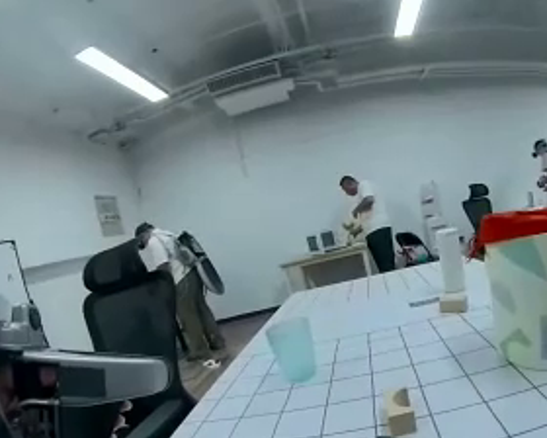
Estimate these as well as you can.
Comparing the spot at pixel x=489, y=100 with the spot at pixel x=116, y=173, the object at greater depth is the spot at pixel x=116, y=173.
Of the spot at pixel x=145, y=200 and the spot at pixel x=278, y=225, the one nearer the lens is the spot at pixel x=278, y=225.
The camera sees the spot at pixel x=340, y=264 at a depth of 3.86m.
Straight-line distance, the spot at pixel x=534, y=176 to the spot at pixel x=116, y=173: 6.15m.
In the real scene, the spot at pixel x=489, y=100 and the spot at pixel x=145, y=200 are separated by 5.38m, point to point.
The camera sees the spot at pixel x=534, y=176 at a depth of 3.25m.
